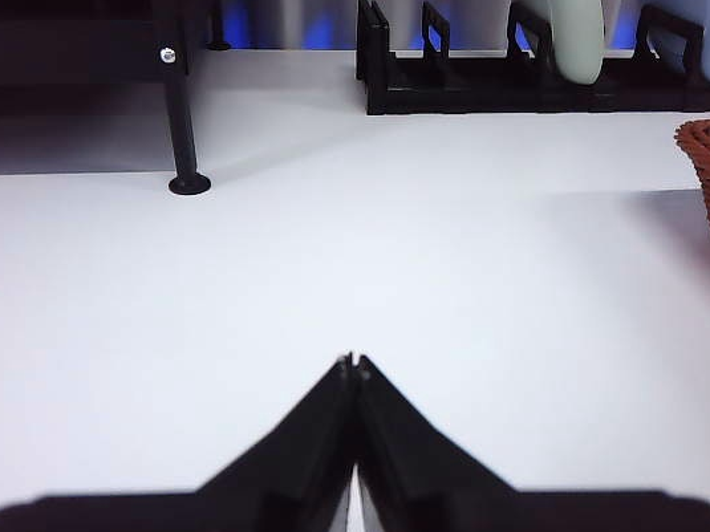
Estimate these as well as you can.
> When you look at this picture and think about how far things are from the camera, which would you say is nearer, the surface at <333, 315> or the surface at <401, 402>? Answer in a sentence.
When the surface at <333, 315> and the surface at <401, 402> are compared by distance to the camera, the closer is the surface at <401, 402>.
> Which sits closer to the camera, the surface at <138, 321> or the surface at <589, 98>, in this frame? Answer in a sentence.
Of the surface at <138, 321> and the surface at <589, 98>, the shallower in depth is the surface at <138, 321>.
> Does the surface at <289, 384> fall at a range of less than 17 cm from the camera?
No
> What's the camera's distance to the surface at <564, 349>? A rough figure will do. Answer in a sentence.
The camera's distance to the surface at <564, 349> comes out to 30 cm.
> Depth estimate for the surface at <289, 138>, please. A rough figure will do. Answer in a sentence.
The surface at <289, 138> is at a depth of 50 cm.
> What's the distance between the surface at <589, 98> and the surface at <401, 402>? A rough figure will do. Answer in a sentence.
The surface at <589, 98> and the surface at <401, 402> sit about 54 cm from each other.
